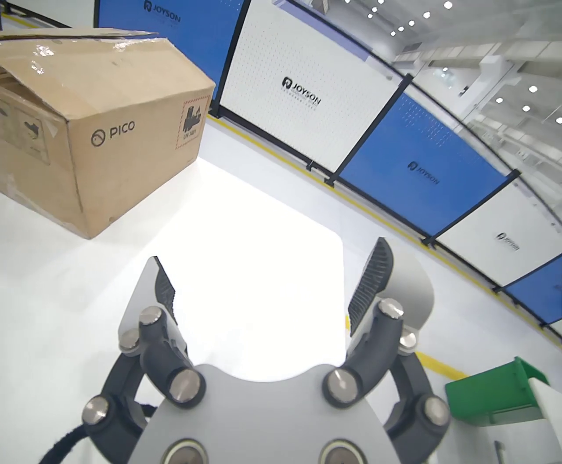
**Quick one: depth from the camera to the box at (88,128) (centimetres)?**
The camera is 19.1 centimetres from the box at (88,128).

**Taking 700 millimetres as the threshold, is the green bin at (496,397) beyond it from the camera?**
yes

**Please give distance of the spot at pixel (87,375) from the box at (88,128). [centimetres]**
About 23.6 centimetres.

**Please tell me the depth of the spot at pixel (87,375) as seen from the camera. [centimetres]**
Maybe 19.5 centimetres.

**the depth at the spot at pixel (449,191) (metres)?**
The depth is 2.216 metres.

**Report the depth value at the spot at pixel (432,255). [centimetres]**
About 250.2 centimetres.

